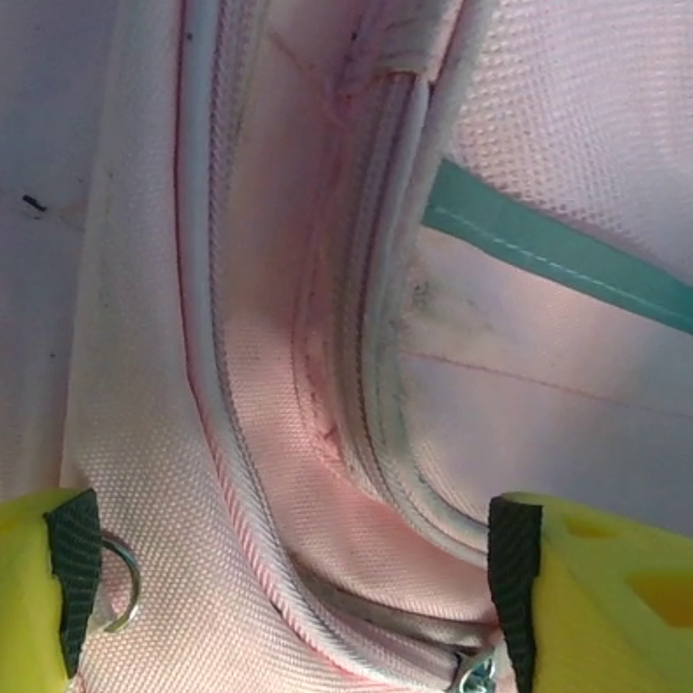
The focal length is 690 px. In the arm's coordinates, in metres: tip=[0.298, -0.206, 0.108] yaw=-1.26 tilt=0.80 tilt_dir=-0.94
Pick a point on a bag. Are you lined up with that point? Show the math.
Bag: pixel (369, 320)
Going straight down, the gripper lands at: (245, 497)
Error right in the picture ≈ 0.024 m
Error up in the picture ≈ 0.022 m
Picture right, in the arm's axes = (cos(yaw), sin(yaw)) = (cos(-1.26), sin(-1.26)) = (0.306, -0.952)
Picture up, in the arm's axes = (-sin(yaw), cos(yaw)) = (0.952, 0.306)
Move = error right × picture right + error up × picture up = 0.024 × (0.306, -0.952) + 0.022 × (0.952, 0.306) = (0.028, -0.016) m
New position = tip + move = (0.298, -0.206) + (0.028, -0.016) = (0.326, -0.222) m
Distance to move = √(0.028² + (-0.016)²) = 0.032 m
Lined up (within 0.02 m)? 0.032 ≥ 0.02, so no
